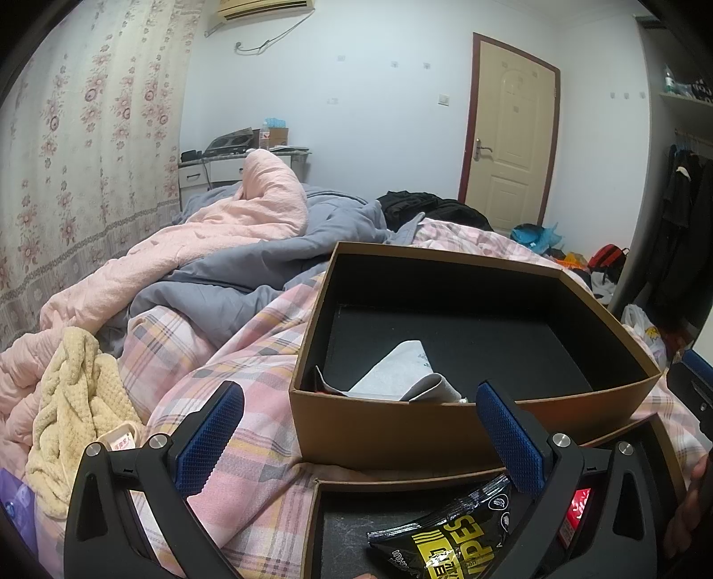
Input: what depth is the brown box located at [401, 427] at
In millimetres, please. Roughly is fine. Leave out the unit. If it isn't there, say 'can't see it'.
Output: 133
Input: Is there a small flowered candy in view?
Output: Nope.
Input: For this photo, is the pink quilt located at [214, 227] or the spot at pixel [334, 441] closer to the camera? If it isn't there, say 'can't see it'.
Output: spot at pixel [334, 441]
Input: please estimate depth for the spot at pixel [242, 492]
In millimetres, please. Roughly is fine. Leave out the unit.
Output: 109
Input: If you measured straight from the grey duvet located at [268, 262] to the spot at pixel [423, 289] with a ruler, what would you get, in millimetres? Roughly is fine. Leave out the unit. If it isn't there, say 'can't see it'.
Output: 210
